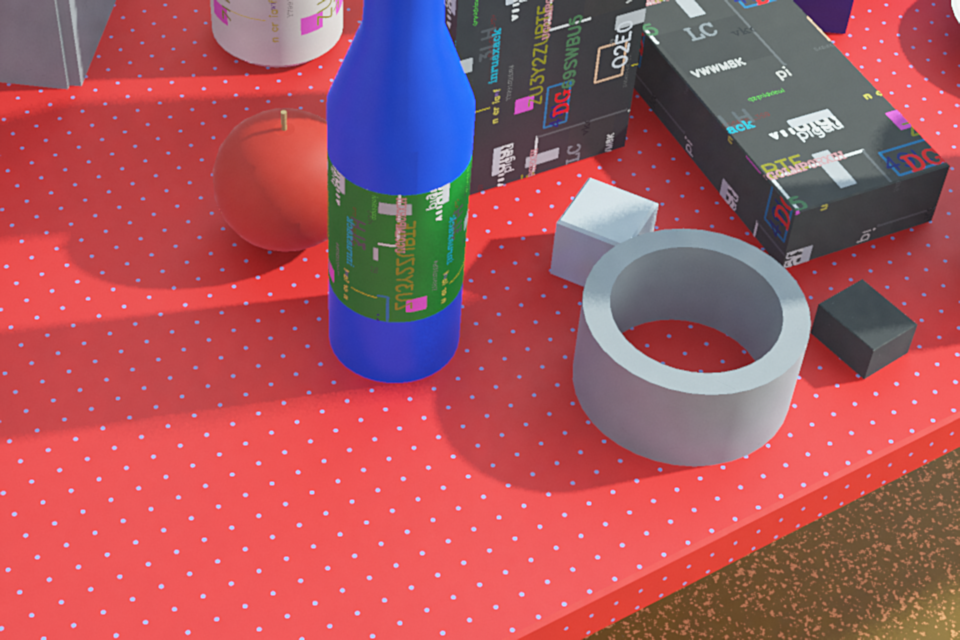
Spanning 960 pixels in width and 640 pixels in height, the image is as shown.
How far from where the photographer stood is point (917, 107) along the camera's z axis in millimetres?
943

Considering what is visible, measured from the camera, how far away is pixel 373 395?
0.78m

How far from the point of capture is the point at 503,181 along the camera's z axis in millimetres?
879

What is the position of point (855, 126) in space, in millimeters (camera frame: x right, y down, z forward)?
(186, -96, 869)

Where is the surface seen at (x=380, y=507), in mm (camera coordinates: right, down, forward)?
(-42, 79, 740)

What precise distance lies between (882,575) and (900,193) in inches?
36.47

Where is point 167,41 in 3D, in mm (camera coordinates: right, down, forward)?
(-169, -150, 946)

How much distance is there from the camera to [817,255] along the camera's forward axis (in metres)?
0.86

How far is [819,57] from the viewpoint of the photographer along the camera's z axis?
0.91 m

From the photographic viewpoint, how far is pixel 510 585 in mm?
717

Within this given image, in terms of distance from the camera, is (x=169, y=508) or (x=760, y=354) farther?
(x=760, y=354)

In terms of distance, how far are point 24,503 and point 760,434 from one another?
1.035ft

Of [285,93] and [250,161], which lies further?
[285,93]

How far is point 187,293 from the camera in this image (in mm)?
819

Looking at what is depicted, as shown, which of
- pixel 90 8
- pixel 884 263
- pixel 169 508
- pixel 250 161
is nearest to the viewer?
pixel 169 508

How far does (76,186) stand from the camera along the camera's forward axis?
0.86 m

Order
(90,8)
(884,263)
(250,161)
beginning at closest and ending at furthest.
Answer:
(250,161)
(884,263)
(90,8)

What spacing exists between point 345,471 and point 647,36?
30.1 cm

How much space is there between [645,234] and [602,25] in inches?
4.39

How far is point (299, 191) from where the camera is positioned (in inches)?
31.40

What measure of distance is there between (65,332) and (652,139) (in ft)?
1.04

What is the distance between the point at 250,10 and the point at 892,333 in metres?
0.36

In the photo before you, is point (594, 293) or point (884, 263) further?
point (884, 263)
